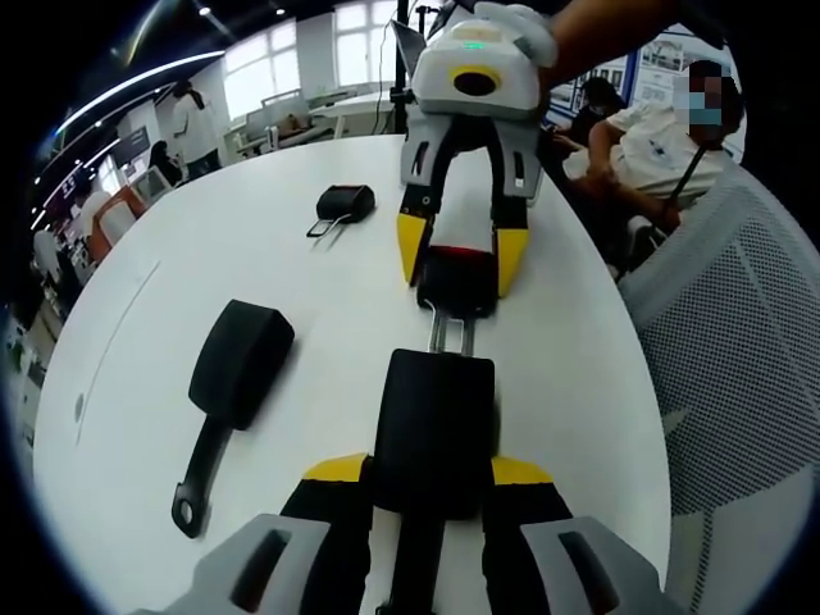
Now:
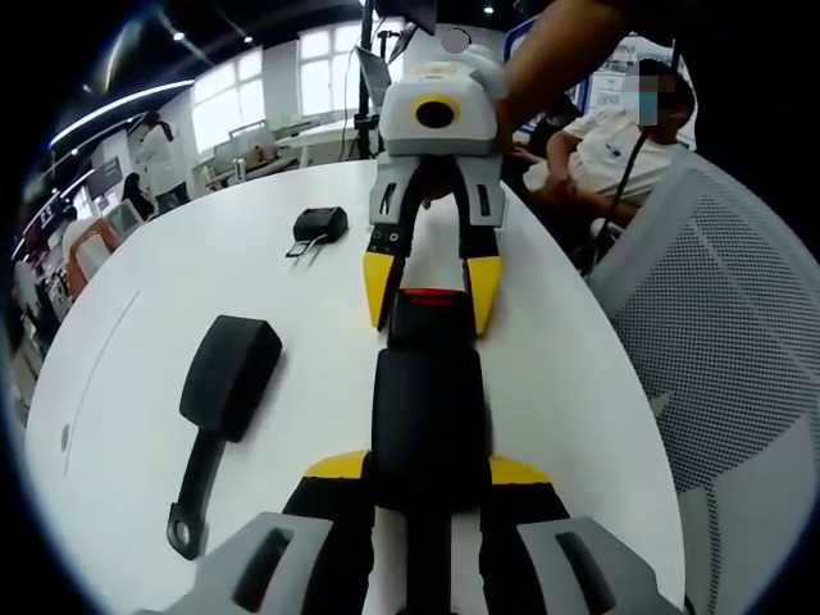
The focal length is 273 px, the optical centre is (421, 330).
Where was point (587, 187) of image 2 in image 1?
[628, 182]
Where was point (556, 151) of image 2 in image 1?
[598, 141]
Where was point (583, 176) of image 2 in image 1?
[624, 170]
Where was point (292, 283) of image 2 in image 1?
[312, 264]
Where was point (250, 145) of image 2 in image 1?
[284, 113]
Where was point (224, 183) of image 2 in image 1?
[257, 150]
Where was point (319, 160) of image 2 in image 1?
[353, 131]
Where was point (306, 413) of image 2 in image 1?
[315, 406]
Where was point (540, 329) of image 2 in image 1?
[567, 337]
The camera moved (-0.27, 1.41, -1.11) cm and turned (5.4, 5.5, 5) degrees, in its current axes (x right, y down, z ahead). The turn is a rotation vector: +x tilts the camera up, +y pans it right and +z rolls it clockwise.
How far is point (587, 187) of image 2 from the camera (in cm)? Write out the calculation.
Same point in image 1: (628, 182)
Lens distortion: too large to triangulate
Depth ≈ 70.9 cm
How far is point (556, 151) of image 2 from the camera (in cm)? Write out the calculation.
Same point in image 1: (598, 141)
Lens distortion: too large to triangulate
Depth ≈ 79.6 cm
